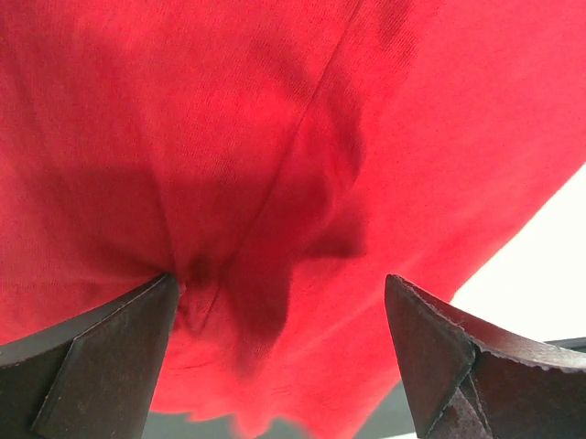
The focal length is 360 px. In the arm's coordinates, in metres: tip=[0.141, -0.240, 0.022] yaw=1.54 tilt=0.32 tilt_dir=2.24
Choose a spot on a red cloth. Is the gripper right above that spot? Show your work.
Red cloth: at (277, 153)
Spot straight below the gripper: (279, 281)
Gap right in the image ≈ 0.001 m
Gap up in the image ≈ 0.055 m
Image right, in the arm's axes = (cos(yaw), sin(yaw)) = (cos(1.54), sin(1.54)) = (0.031, 1.000)
Image up, in the arm's axes = (-sin(yaw), cos(yaw)) = (-1.000, 0.031)
Move = gap right × image right + gap up × image up = 0.001 × (0.031, 1.000) + 0.055 × (-1.000, 0.031) = (-0.055, 0.003) m
Goal = tip + move = (0.141, -0.240) + (-0.055, 0.003) = (0.086, -0.237) m
Length of the move = √((-0.055)² + 0.003²) = 0.055 m
Lined up (within 0.02 m)? 0.055 ≥ 0.02, so no
